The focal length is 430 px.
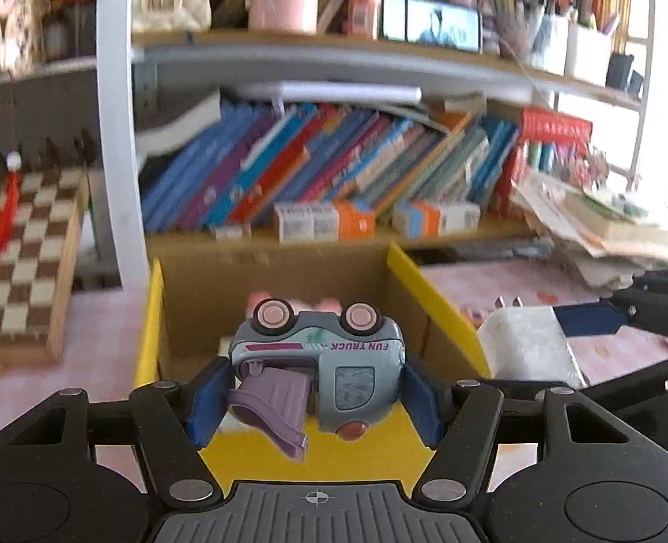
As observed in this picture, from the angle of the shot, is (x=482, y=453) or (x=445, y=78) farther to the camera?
(x=445, y=78)

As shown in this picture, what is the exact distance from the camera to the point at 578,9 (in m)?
0.57

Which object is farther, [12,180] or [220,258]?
[12,180]

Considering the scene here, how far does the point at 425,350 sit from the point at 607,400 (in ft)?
0.84

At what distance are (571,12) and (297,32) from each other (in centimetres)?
45.1

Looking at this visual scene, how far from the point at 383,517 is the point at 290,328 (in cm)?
8.3

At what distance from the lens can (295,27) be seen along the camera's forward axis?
45.7 cm

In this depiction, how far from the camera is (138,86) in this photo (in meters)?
0.66

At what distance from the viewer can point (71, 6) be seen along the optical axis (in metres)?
0.44

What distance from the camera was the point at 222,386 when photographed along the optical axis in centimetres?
12.1

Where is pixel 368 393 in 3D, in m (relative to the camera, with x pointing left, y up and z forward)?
(-0.011, -0.038, 0.129)

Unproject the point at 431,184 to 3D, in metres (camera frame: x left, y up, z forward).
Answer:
(-0.165, 0.145, 0.704)

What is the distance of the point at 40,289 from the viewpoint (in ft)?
1.28

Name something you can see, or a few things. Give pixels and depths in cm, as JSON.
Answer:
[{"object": "folded chessboard", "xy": [24, 266], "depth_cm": 40.1}, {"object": "charger", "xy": [528, 344], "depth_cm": 19.1}, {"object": "bookshelf", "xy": [318, 173], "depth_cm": 64.1}, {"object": "yellow cardboard box", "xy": [151, 324], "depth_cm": 29.5}, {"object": "grey-blue toy truck", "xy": [318, 370], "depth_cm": 12.9}]

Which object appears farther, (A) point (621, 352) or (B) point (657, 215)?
(B) point (657, 215)

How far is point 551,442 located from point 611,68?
85.7cm

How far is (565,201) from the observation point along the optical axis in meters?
0.68

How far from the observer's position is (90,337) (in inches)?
17.27
